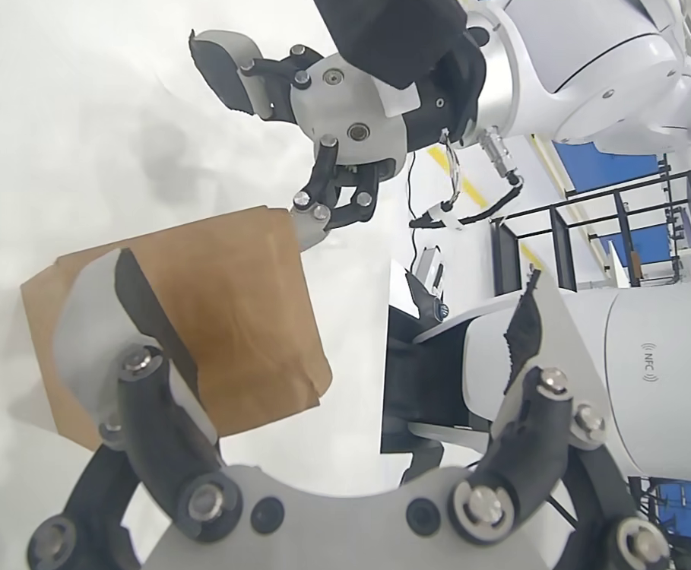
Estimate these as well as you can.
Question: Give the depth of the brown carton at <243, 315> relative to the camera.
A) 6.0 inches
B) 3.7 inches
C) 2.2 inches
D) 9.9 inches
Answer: A)

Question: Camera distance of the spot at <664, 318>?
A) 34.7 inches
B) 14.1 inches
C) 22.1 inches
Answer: B)

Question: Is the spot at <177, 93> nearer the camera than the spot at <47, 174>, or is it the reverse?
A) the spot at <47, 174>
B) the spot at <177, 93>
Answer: A)

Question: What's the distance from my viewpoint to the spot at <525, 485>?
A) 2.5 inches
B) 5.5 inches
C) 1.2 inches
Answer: A)

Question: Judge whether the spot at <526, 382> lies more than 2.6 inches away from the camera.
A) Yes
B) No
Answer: A)

